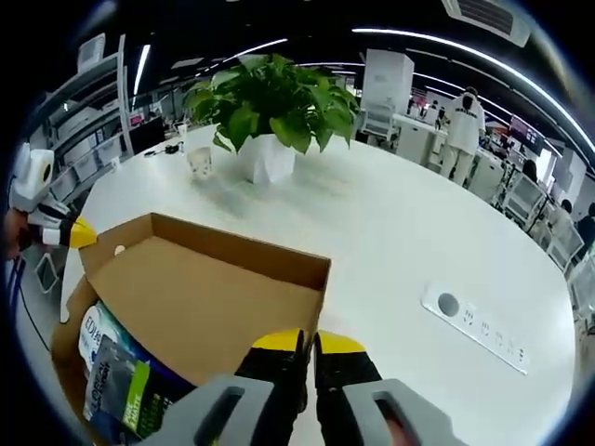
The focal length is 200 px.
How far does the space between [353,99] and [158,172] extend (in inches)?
26.89

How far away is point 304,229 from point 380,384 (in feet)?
0.956

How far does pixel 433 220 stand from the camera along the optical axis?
1.258 feet

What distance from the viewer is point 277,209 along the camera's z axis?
0.376 meters

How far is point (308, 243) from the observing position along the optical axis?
0.311 meters

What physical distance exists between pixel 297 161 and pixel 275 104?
0.262 meters

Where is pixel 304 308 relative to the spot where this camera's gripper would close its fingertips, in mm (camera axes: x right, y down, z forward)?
(-14, 12, 56)

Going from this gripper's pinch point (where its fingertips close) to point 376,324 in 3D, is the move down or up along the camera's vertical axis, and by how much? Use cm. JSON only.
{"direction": "down", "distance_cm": 4.9}

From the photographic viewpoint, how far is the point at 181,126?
3.171 ft

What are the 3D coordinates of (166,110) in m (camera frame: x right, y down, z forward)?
(-4.091, -3.788, 3.652)

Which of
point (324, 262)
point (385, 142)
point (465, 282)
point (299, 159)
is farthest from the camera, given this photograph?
point (385, 142)

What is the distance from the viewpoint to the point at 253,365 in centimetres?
6.8

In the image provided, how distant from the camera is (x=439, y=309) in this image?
225 mm

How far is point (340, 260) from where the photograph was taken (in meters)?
0.288

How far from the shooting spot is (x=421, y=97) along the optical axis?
3.908 meters

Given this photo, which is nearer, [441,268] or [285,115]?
[441,268]

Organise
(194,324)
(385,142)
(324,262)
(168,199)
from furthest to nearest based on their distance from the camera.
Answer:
(385,142)
(168,199)
(324,262)
(194,324)

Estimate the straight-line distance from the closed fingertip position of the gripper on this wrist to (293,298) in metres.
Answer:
0.071

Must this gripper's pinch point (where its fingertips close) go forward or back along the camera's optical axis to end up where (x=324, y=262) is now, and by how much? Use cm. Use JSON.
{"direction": "forward", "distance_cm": 6.7}

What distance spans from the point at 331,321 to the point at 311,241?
0.450 feet

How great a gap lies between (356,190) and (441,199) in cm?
27.0

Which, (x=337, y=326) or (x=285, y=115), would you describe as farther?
(x=285, y=115)

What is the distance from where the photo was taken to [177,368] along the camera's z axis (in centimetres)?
10.6

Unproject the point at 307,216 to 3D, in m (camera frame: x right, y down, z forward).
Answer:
(0.000, -0.044, 0.363)

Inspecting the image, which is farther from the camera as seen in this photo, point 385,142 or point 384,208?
point 385,142

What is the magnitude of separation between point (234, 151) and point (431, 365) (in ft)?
2.583

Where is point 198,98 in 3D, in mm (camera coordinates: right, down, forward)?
(-231, -301, 286)
